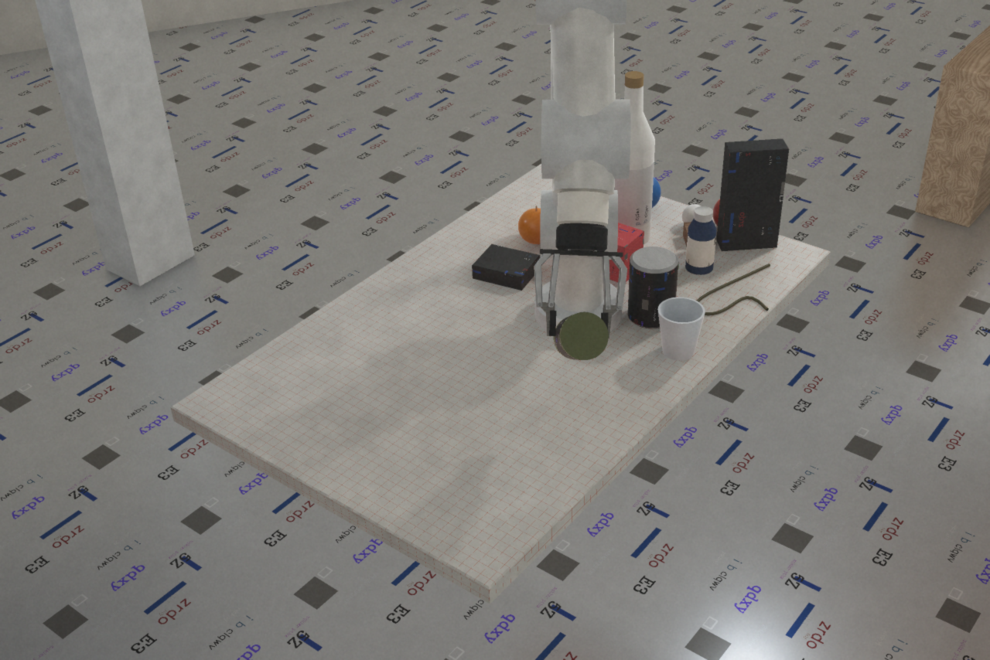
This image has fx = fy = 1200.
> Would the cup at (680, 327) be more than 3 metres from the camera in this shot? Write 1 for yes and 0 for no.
0
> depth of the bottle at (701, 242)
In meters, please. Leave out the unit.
1.95
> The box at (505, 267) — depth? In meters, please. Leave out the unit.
1.98
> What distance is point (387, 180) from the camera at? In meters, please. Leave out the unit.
3.81
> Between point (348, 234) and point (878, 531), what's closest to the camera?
point (878, 531)
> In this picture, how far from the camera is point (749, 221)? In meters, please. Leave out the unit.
2.01
